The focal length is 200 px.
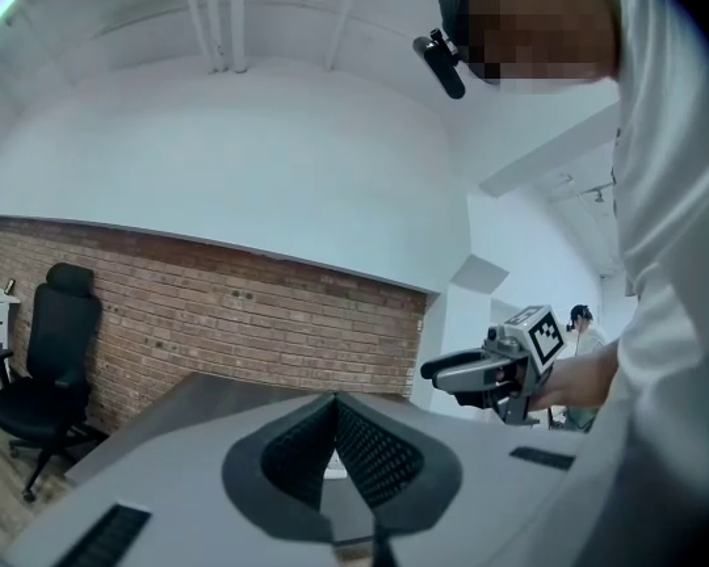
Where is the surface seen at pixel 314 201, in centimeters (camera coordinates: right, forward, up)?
(-19.8, 96.5, 42.4)

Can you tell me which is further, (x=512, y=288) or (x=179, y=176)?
(x=512, y=288)

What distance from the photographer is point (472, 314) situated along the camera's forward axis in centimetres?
115.3

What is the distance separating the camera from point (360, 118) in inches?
45.35

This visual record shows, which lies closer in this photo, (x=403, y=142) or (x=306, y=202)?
(x=306, y=202)

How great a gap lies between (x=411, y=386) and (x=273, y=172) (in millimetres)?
1500

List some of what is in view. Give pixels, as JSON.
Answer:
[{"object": "black office chair", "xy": [40, 364]}]

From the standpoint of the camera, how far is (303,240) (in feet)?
3.03

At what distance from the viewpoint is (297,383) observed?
95.3 centimetres

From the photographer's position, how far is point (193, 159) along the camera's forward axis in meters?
0.77

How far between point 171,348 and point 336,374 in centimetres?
92.1

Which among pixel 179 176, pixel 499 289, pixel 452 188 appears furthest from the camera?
pixel 499 289

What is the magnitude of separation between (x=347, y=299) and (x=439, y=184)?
1025 mm

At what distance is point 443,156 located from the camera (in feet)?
4.44

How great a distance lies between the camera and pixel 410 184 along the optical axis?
1189 millimetres

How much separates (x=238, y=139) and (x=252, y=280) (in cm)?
81.4

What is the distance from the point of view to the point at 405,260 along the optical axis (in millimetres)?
1099

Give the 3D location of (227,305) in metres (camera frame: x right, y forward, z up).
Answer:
(-0.646, 0.886, -0.107)
